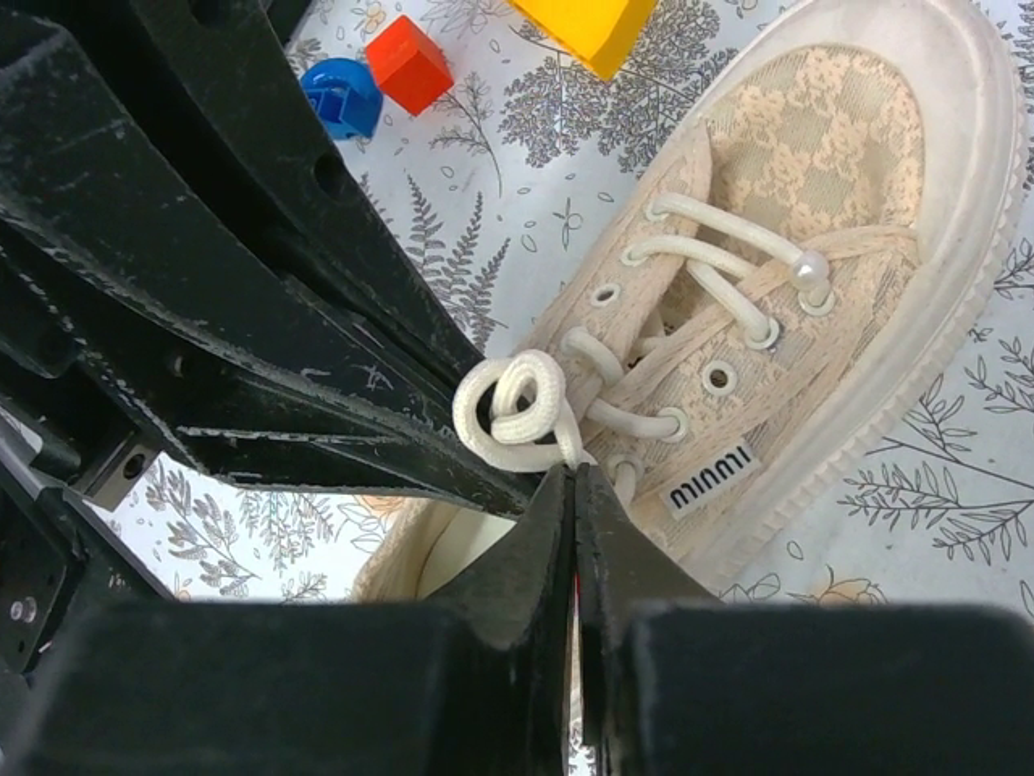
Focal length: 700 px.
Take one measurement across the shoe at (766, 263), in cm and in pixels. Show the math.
Actual span ≈ 9.8 cm
Edge pixels: (649, 166), (920, 392)
Span in pixels = √((920 − 649)² + (392 − 166)²) = 353 px
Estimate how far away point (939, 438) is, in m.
0.200
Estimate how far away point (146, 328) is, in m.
0.125
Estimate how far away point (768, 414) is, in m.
0.170
